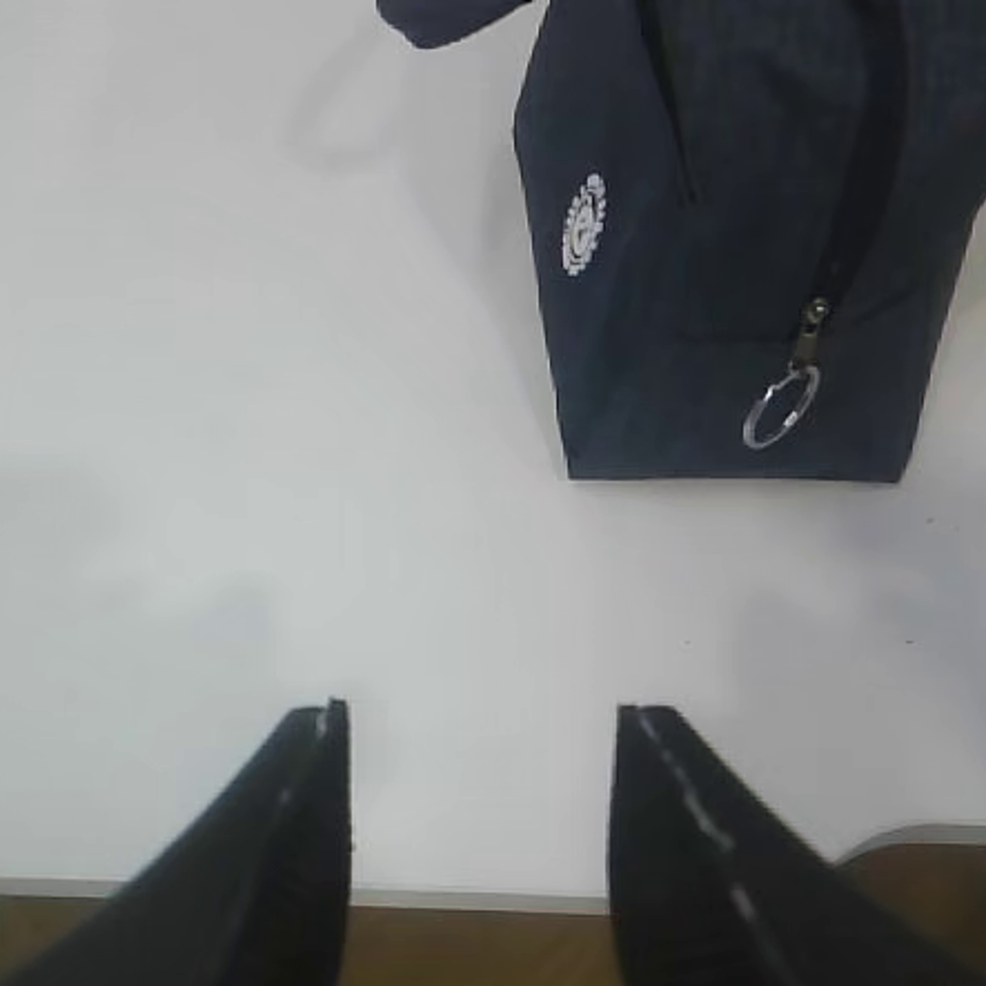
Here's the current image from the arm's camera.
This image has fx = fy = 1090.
* **the bag at (760,176) lateral position vs fingertips:** 84 mm to the right
* **alignment offset from the gripper axis to the zipper at (873,165):** 116 mm to the right; 51 mm up
* **the small white logo L/R of the fingertips:** right
* **the bag at (760,176) forward distance from tips along the tool axis:** 238 mm
* **forward reach from the gripper tips to the zipper at (873,165):** 237 mm
